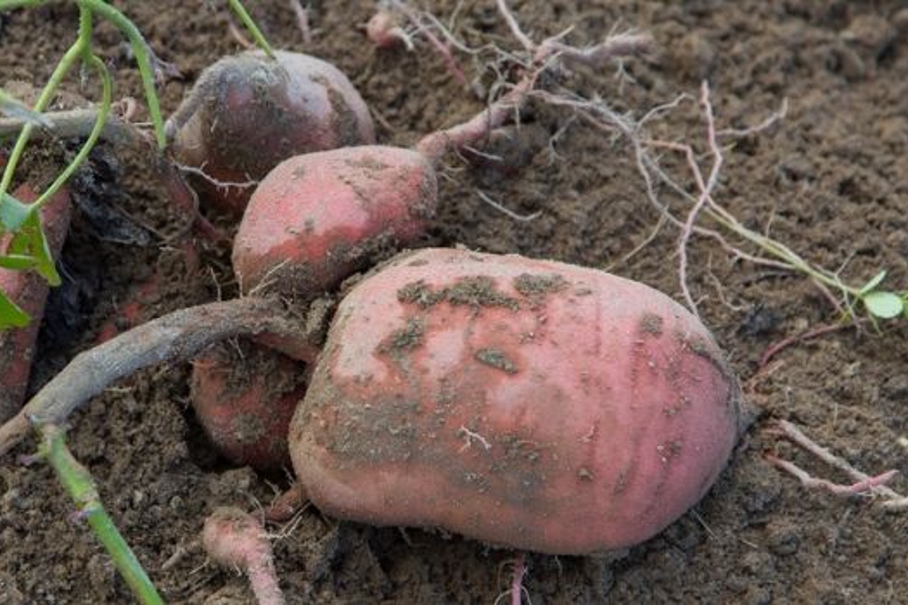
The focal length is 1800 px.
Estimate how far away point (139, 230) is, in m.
0.795
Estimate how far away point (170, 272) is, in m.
0.787
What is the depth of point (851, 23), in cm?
96.5
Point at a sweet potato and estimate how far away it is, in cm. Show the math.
Location: (512, 405)
Edges: (308, 394), (737, 415)
Apparent size = √((737 − 308)² + (415 − 394)²) = 430 px
Real size ≈ 16.3 cm
Depth = focal length × real size / apparent size = 1800 × 16.3 / 430 = 68.2 cm
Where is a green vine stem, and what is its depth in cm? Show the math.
Location: (90, 135)
Edges: (40, 206), (109, 71)
Apparent size = √((109 − 40)² + (206 − 71)²) = 152 px
Real size ≈ 5.7 cm
Depth = focal length × real size / apparent size = 1800 × 5.7 / 152 = 67.5 cm
